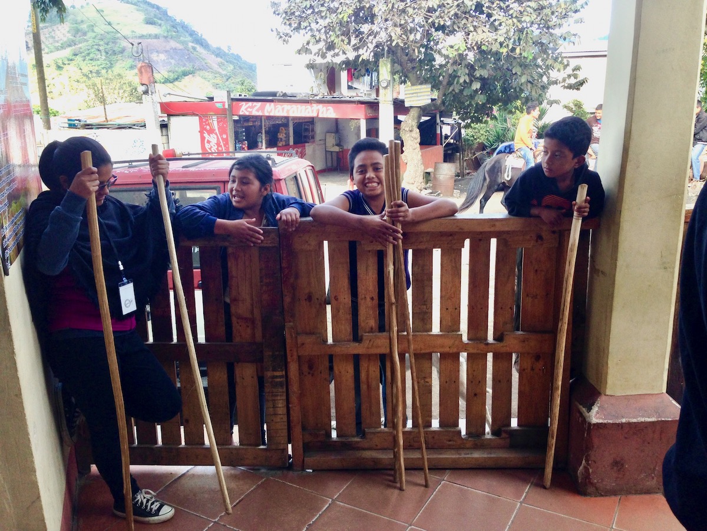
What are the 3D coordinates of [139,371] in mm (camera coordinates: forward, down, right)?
(2631, 486, -981)

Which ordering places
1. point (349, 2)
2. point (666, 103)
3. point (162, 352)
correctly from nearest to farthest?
point (666, 103)
point (162, 352)
point (349, 2)

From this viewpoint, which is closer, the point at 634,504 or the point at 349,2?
the point at 634,504

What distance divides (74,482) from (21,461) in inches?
36.3

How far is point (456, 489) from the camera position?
288cm

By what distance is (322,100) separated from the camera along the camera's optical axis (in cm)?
1948

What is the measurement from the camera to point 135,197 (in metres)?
4.61

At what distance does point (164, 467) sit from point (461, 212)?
31.5 ft

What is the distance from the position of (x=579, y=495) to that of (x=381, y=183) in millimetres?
1841

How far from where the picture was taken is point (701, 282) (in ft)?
3.13

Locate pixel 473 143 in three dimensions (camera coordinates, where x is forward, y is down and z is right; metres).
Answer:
(22.14, -4.73, 4.66)

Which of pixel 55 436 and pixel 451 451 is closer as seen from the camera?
pixel 55 436

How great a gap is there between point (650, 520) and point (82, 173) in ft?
9.42

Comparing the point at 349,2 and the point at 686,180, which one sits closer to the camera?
the point at 686,180

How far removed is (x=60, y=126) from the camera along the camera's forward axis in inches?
843

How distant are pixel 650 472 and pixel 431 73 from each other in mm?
16177

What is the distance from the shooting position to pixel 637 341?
2.73 meters

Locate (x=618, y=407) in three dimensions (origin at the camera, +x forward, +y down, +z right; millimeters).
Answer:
(2748, 680, 1271)

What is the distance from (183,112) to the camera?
63.3ft

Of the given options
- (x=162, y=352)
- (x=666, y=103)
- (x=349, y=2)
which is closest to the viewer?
(x=666, y=103)

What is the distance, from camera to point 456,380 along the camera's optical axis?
3.04 meters

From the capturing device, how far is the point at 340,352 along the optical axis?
2.96 metres

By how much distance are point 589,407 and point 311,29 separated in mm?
17057
